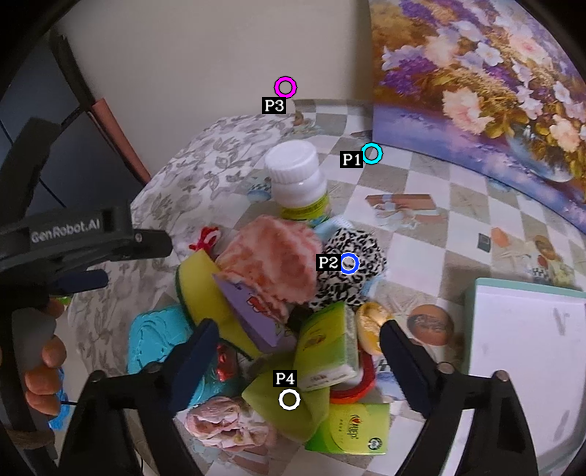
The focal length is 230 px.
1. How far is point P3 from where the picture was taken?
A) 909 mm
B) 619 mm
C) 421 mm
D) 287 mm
C
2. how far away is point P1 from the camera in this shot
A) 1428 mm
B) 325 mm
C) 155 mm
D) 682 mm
B
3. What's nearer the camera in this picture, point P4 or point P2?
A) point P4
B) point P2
A
